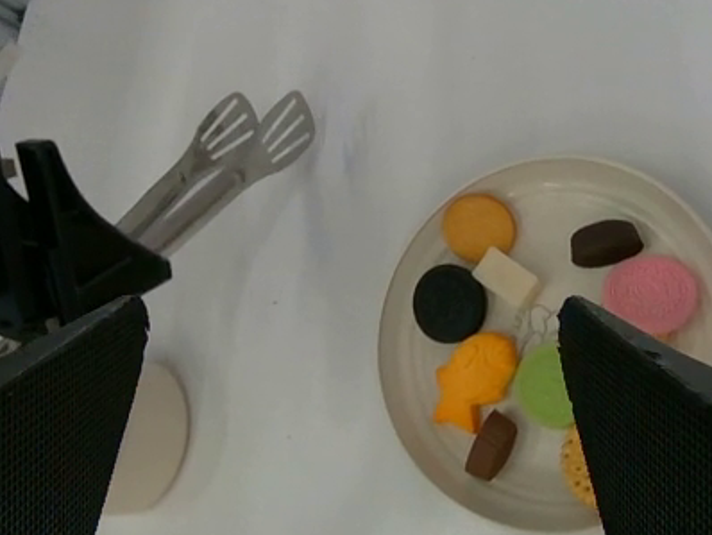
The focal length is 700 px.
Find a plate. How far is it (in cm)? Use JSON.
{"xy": [557, 195], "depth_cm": 39.9}
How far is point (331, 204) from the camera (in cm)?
50.7
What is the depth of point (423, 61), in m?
0.502
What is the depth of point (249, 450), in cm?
47.8
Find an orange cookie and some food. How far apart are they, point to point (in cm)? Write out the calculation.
Orange cookie: pixel (478, 222), depth ≈ 40.8 cm
Food: pixel (474, 378), depth ≈ 38.0 cm
Gap across the image ≈ 8.4 cm
Depth gap = 40.8 - 38.0 = 2.8 cm
Total distance = √(gap across the image² + depth gap²) = √(8.4² + 2.8²) = 8.9 cm
